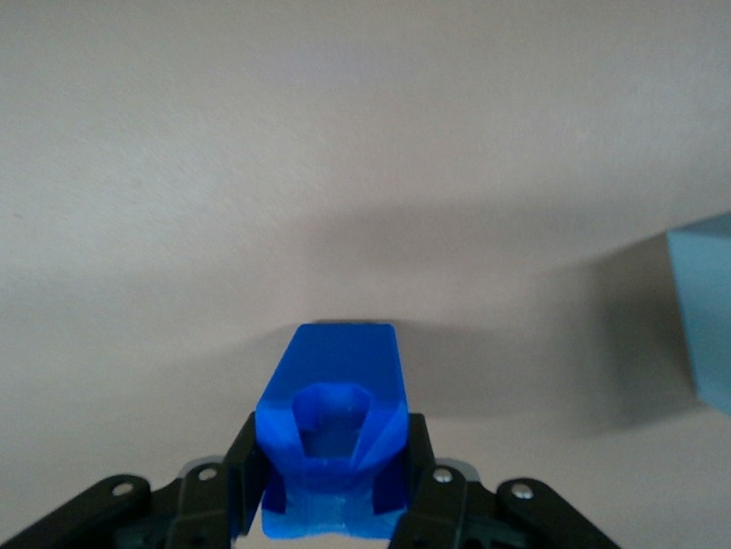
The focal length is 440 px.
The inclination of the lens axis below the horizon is 80°.
